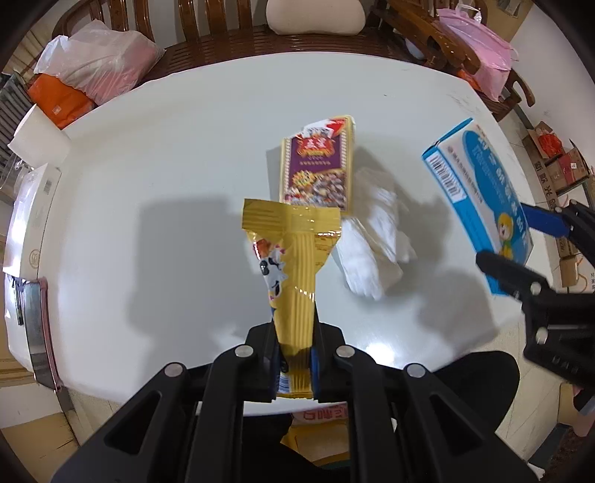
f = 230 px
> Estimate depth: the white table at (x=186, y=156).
217 mm
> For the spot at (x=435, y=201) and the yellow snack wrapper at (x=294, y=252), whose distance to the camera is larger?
the spot at (x=435, y=201)
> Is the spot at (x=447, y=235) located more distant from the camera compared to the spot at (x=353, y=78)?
no
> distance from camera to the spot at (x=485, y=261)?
105 mm
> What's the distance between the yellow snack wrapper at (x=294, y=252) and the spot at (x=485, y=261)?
120 mm
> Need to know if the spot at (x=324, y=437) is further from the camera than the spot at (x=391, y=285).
yes
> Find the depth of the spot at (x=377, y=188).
181 mm
